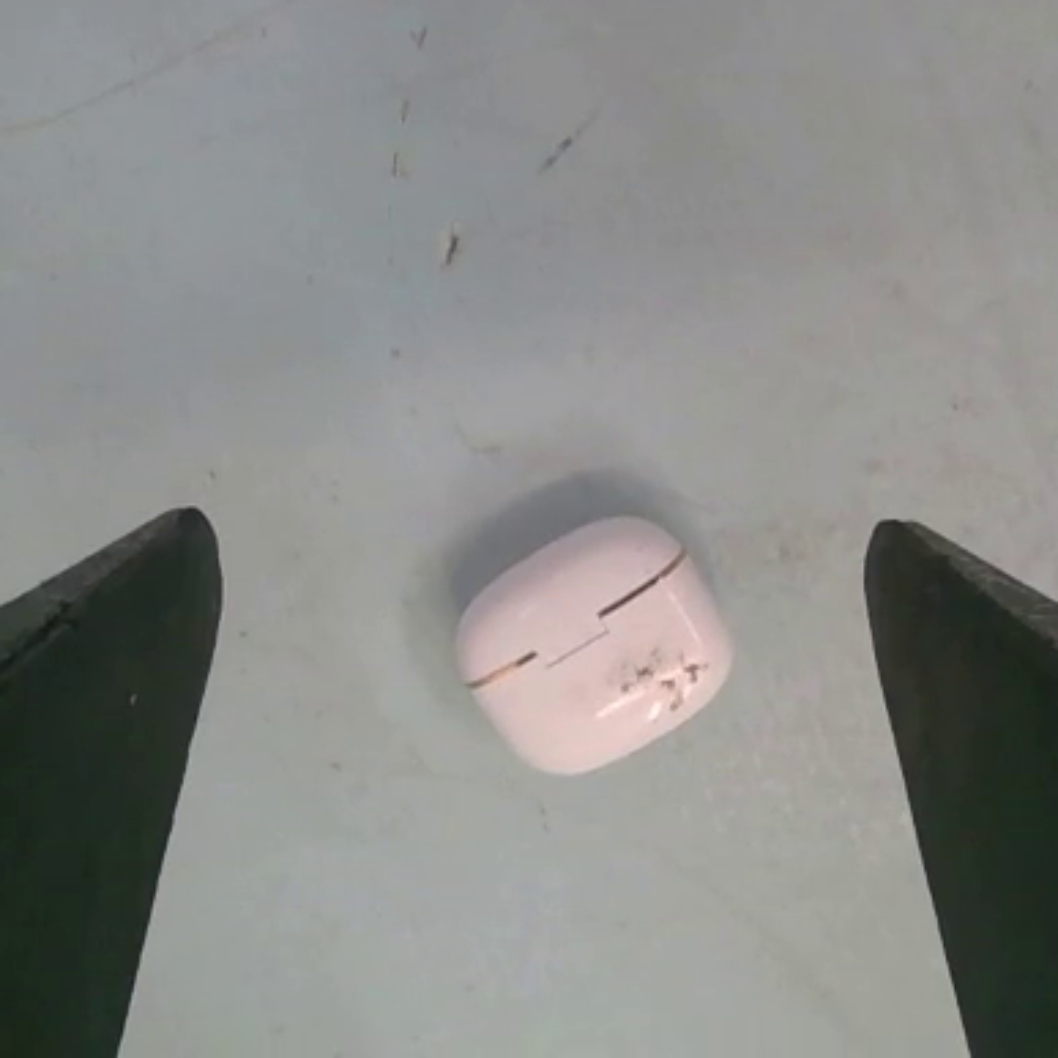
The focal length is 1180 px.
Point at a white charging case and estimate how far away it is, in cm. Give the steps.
Pixel: (594, 646)
Edge pixels: (486, 712), (702, 582)
Apparent size = √((702 - 486)² + (712 - 582)²) = 252 px
Actual size ≈ 5.1 cm
Depth = focal length × actual size / apparent size = 1180 × 5.1 / 252 = 23.9 cm
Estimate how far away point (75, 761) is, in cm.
11.1
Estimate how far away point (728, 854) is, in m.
0.261
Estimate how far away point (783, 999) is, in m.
0.264
